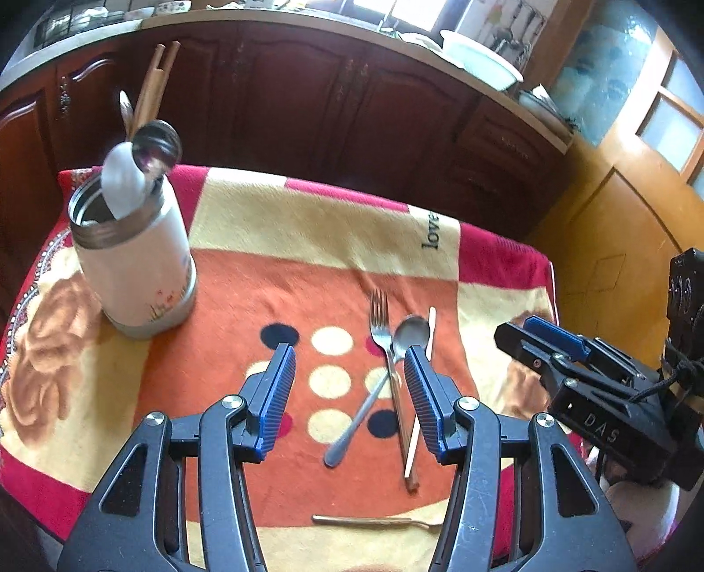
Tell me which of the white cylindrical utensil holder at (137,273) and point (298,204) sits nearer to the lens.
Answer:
The white cylindrical utensil holder at (137,273)
